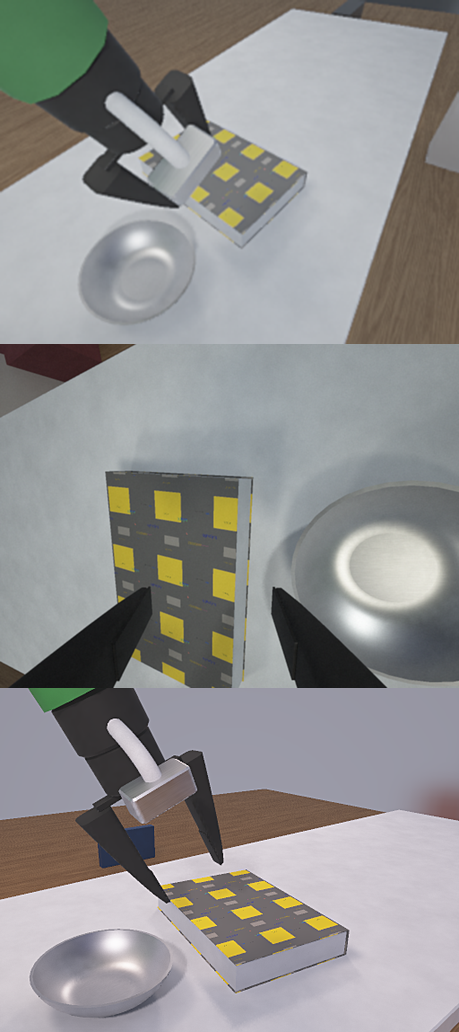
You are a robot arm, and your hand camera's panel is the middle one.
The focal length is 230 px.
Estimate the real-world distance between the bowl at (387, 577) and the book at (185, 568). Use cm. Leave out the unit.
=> 17.8
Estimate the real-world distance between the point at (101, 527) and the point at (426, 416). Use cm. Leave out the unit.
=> 37.9
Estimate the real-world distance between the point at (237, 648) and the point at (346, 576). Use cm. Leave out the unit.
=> 13.6
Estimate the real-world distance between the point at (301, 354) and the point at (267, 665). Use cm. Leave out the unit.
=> 30.5
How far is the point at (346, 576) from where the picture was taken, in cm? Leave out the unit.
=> 19.9
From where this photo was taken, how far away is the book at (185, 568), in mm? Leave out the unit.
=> 235
